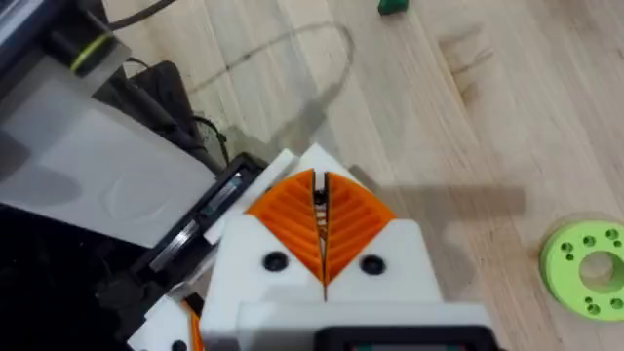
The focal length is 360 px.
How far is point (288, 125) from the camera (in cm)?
40.6
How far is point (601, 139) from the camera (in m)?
0.34
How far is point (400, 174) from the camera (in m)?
0.38
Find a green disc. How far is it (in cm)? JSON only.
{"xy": [583, 238], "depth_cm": 32.8}
